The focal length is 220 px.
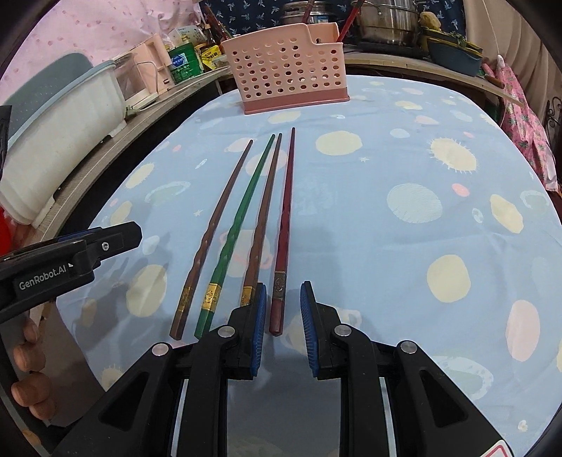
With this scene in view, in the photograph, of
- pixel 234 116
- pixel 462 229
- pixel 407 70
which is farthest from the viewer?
pixel 407 70

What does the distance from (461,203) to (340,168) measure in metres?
0.118

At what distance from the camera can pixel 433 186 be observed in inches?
6.14

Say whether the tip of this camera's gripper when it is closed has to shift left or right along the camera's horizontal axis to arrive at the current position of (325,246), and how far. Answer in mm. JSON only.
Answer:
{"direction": "right", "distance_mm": 28}

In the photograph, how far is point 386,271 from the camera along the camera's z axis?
0.126 m

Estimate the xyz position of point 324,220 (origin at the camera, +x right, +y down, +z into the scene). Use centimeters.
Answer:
(3.1, -1.1, 16.0)

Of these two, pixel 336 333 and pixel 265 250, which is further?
pixel 265 250

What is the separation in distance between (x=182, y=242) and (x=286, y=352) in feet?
0.426

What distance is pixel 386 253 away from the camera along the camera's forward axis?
13.3 centimetres

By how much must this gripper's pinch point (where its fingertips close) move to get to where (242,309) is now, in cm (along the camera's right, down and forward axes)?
(-2.0, -0.3, -3.4)

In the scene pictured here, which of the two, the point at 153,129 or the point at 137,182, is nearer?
the point at 137,182

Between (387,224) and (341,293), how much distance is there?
6.3 cm

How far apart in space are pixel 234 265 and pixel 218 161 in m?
0.156

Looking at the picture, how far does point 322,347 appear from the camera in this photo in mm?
71

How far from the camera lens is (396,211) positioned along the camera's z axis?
0.494 ft

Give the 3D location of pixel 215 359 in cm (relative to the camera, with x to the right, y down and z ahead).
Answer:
(-2.2, 4.1, 6.1)

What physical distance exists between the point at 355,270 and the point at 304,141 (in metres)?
0.168

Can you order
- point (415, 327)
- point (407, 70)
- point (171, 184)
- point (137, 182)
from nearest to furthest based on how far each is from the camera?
1. point (415, 327)
2. point (171, 184)
3. point (137, 182)
4. point (407, 70)

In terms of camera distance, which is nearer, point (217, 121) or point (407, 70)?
point (217, 121)

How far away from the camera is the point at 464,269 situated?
10.9 centimetres

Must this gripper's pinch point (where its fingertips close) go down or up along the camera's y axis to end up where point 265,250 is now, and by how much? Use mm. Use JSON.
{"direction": "up", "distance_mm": 27}

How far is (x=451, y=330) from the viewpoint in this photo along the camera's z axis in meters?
0.090

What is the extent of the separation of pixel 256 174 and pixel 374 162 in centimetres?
11.7

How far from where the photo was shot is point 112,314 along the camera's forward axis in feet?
0.487

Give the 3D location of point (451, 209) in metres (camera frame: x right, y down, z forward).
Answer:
(0.139, -0.022, 0.138)

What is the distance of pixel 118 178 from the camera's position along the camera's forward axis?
34.5 centimetres

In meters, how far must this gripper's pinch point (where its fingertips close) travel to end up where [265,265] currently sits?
0.028
